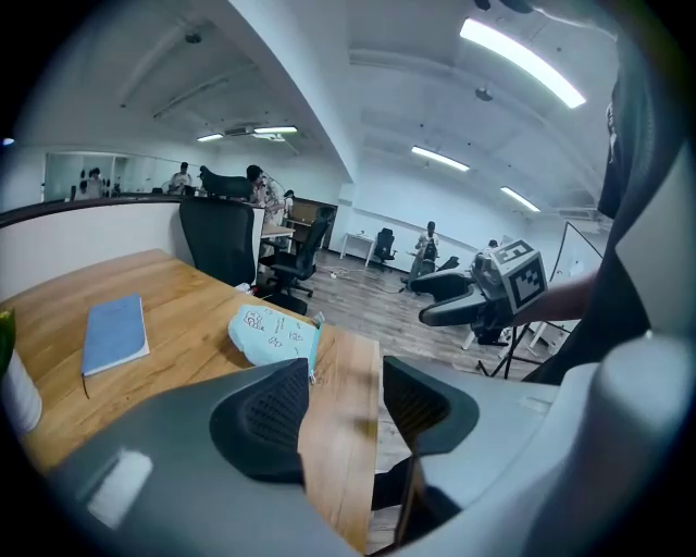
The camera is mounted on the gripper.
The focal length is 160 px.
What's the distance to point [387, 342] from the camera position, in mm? about 1652 mm
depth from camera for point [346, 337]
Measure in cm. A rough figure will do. about 40 cm
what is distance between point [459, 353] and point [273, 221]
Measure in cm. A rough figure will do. about 308 cm
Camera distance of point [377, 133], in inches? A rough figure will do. about 120 in
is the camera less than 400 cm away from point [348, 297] yes
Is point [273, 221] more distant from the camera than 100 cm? yes
